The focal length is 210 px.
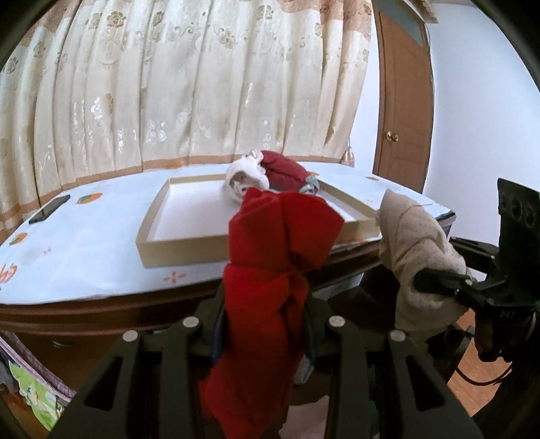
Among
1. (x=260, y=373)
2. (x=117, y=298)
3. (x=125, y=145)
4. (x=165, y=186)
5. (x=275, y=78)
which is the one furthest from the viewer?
(x=275, y=78)

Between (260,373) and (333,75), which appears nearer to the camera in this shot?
(260,373)

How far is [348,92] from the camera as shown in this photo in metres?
0.685

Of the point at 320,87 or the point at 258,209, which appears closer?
the point at 258,209

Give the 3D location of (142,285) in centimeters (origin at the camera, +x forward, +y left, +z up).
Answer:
(15.7, 10.9, -4.8)

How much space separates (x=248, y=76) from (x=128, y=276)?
690 mm

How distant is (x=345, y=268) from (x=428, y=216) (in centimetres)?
13.5

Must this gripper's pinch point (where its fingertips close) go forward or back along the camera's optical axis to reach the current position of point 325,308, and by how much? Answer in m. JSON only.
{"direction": "back", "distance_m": 0.043}

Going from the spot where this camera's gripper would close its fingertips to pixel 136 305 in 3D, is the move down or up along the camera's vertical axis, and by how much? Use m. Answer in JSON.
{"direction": "down", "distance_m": 0.031}

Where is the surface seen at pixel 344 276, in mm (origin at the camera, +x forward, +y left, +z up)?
(262, -110, -62)

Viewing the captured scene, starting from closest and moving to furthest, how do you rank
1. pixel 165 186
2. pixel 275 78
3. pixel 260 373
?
pixel 260 373, pixel 165 186, pixel 275 78

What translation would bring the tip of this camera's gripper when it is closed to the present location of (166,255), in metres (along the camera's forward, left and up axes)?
(0.049, 0.092, 0.012)

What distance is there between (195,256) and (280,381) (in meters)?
0.139

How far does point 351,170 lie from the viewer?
0.724 m

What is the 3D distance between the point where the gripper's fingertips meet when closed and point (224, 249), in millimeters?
77

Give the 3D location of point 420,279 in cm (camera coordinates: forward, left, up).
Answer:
(12.1, -12.0, -3.7)

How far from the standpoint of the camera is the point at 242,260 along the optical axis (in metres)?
0.091

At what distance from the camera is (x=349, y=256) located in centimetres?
23.2

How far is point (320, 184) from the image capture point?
0.410 meters

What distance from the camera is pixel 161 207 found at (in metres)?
0.297

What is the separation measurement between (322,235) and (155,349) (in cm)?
8.4

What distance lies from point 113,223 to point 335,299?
41.2 cm

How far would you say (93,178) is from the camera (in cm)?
50.0

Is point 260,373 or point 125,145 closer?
point 260,373

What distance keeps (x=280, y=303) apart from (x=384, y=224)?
5.36 inches

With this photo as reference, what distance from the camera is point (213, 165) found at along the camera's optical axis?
64.9 cm

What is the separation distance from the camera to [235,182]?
0.305m
